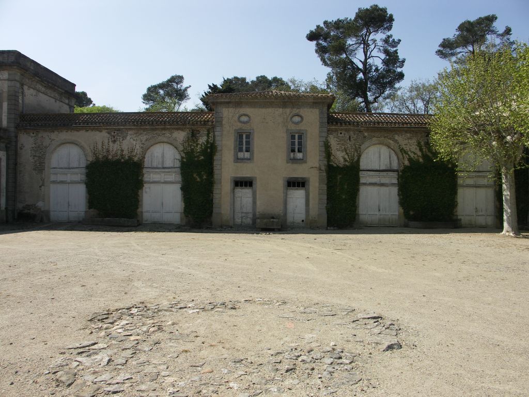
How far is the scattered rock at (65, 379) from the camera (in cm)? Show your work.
Edge pixels: (55, 378), (76, 378)
True size ≈ 17.3 cm
Apparent size = 76 - 55 = 21 px
Focal length ≈ 400 px
Depth = focal length × true size / apparent size = 400 × 17.3 / 21 = 329.5 cm
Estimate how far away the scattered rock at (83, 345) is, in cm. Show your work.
Edge pixels: (65, 349), (97, 342)
True size ≈ 32.6 cm
Apparent size = √((97 - 65)² + (349 - 342)²) = 33 px
Depth = focal length × true size / apparent size = 400 × 32.6 / 33 = 395.2 cm
